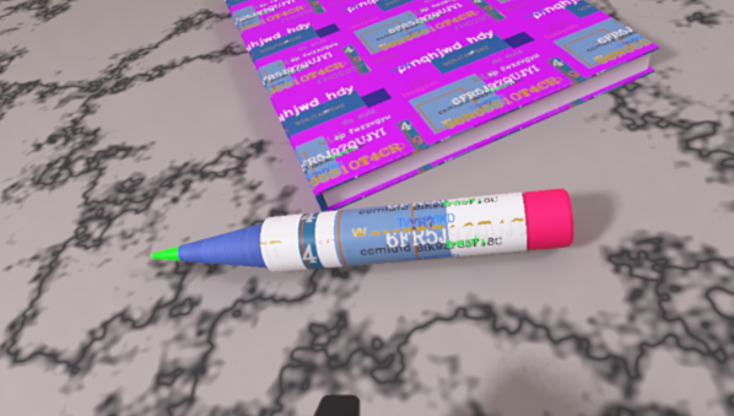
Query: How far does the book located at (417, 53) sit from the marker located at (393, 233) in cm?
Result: 9.7 centimetres
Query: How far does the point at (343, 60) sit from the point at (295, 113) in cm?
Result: 3.5 centimetres
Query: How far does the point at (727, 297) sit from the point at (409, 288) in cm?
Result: 8.3 centimetres
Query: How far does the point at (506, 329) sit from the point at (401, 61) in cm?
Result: 12.0 centimetres
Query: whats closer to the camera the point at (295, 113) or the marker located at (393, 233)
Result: The marker located at (393, 233)
